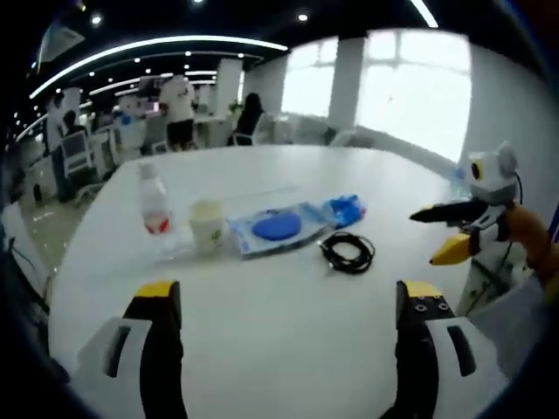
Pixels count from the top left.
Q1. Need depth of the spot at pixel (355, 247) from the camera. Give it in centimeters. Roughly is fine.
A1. Roughly 37 centimeters from the viewpoint.

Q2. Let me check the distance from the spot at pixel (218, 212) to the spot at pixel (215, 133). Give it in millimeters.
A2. approx 2837 millimeters

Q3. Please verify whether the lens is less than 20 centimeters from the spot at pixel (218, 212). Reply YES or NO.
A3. NO

